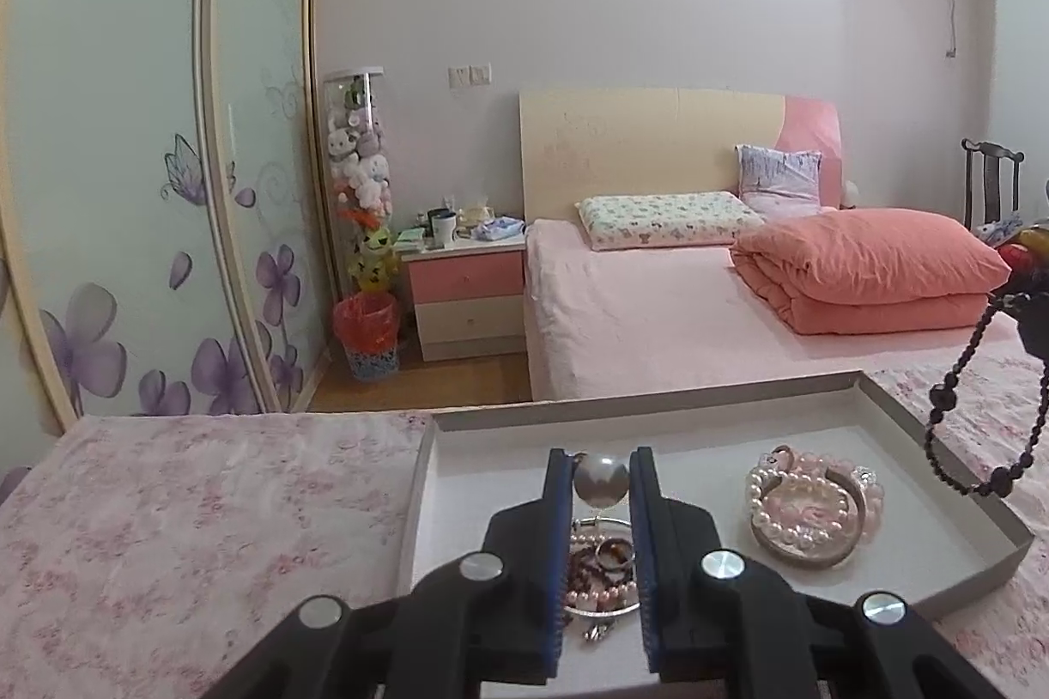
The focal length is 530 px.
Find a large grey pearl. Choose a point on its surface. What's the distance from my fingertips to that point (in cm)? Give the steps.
Where the fingertips would meet: pixel (600, 474), depth: about 13.1 cm
Large grey pearl: pixel (600, 476), depth: about 12.2 cm
Forward = object depth - fingertip depth = 12.2 - 13.1 = -0.9 cm
Right of the fingertips: about 0.0 cm
Down from the fingertips: about -0.2 cm
Total distance = sqrt(forward^2 + right^2 + down^2) = sqrt((-0.9)^2 + 0.0^2 + (-0.2)^2) = 0.9 cm
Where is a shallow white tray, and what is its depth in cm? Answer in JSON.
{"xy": [943, 550], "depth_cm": 24.6}
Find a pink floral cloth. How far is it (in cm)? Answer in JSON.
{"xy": [175, 522], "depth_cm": 25.9}
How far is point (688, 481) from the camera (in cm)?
32.3
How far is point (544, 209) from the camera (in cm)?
214.7
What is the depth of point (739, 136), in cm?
216.4
